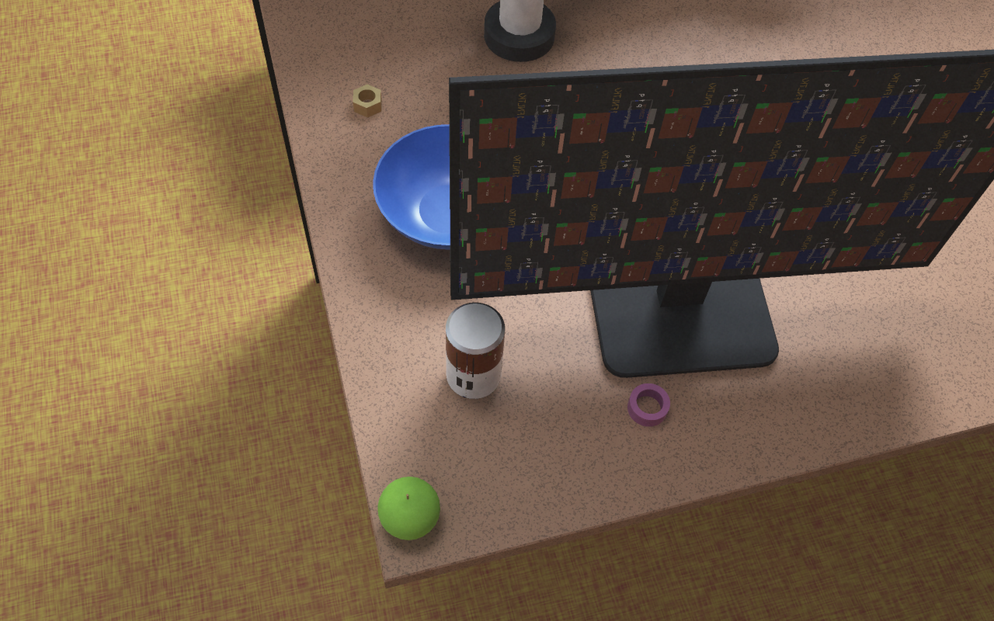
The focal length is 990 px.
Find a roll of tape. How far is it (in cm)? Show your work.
Pixel: (651, 393)
Edge pixels: (629, 398), (667, 411)
Size in pixels = √((667 − 629)² + (411 − 398)²) = 40 px
Physical size ≈ 4.7 cm
Depth = focal length × physical size / size in pixels = 990 × 4.7 / 40 = 116.3 cm
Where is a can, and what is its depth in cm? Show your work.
Pixel: (474, 349)
Edge pixels: (446, 350), (502, 350)
Size in pixels = 502 − 446 = 56 px
Physical size ≈ 6.3 cm
Depth = focal length × physical size / size in pixels = 990 × 6.3 / 56 = 111.4 cm
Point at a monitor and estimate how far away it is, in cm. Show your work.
Pixel: (710, 189)
Edge pixels: (449, 232), (974, 205)
Size in pixels = √((974 − 449)² + (232 − 205)²) = 526 px
Physical size ≈ 58.1 cm
Depth = focal length × physical size / size in pixels = 990 × 58.1 / 526 = 109.4 cm
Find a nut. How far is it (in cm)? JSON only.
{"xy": [365, 95], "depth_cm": 140.7}
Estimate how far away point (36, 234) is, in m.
2.280
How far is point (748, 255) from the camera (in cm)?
114.3
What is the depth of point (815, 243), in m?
1.135
